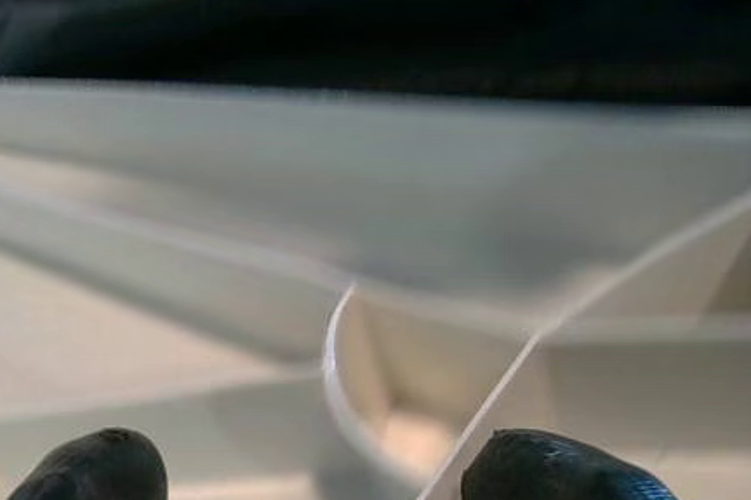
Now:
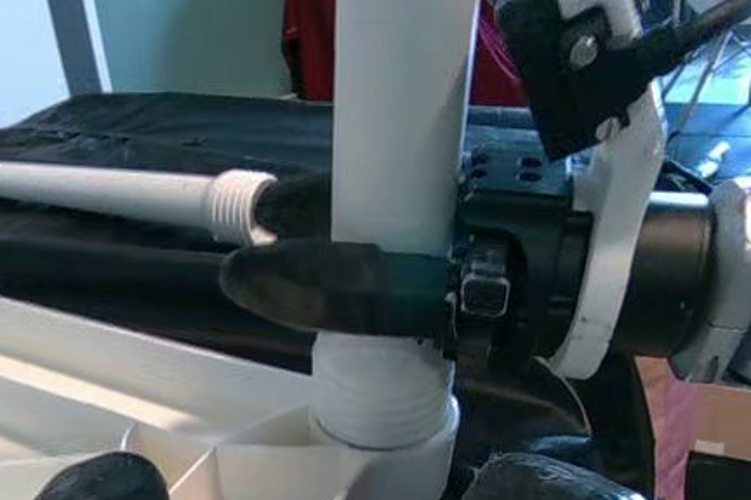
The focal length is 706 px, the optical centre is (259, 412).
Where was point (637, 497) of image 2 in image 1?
on the gripper
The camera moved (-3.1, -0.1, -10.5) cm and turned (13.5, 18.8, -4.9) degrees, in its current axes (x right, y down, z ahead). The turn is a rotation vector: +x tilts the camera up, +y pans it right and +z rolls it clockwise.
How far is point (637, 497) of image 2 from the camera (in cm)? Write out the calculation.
Match in image 1: it moves with the camera, so can't triangulate
Depth by eye ≈ 7.7 cm
